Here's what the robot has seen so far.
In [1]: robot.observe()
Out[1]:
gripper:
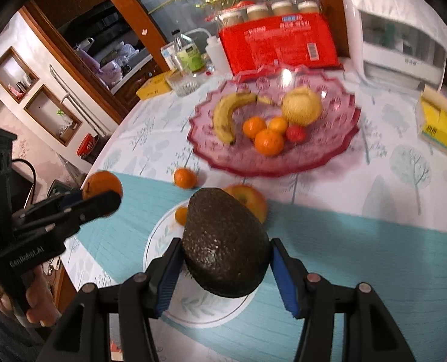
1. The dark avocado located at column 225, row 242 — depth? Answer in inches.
Approximately 3.7 in.
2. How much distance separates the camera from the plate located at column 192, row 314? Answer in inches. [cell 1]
Estimated at 8.2 in.
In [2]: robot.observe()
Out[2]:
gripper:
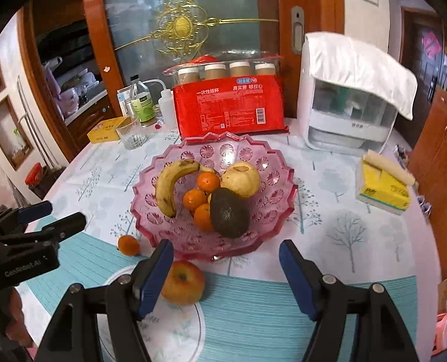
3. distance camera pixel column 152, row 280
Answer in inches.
Its depth is about 3.1 in.
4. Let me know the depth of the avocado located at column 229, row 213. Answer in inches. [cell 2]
The avocado located at column 229, row 213 sits about 9.7 in away.
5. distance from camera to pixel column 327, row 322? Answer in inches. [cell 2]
Roughly 1.8 in.
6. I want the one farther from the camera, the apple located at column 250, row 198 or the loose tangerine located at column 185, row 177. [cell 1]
The loose tangerine is further.
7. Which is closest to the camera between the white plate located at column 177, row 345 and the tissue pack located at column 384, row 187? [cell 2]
The white plate is in front.
